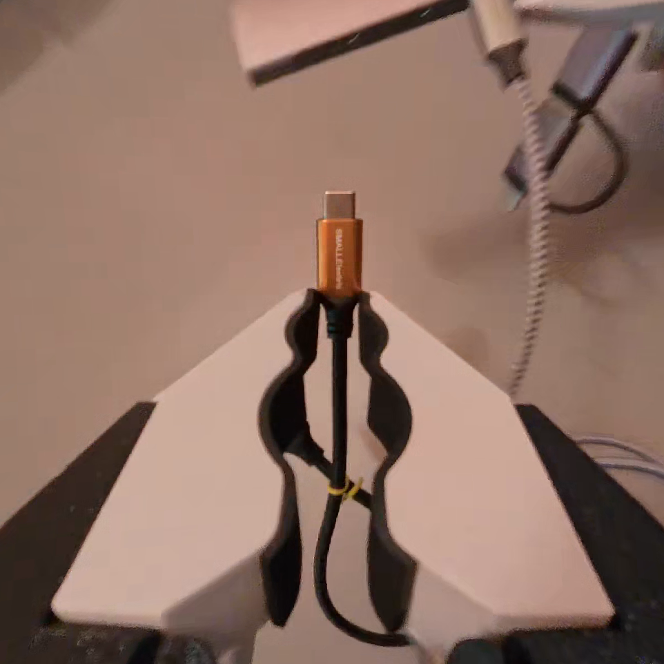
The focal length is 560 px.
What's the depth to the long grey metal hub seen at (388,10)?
5.2in.

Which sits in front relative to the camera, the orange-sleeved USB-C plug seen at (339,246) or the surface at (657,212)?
The orange-sleeved USB-C plug seen at (339,246).

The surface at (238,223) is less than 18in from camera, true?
yes

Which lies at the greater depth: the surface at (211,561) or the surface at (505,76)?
The surface at (505,76) is more distant.

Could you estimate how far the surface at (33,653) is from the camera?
About 2.3in.

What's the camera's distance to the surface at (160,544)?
The depth is 2.8in.

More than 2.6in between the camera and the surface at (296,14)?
yes

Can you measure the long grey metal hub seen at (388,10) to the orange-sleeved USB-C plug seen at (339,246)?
I'd say 2.2in.

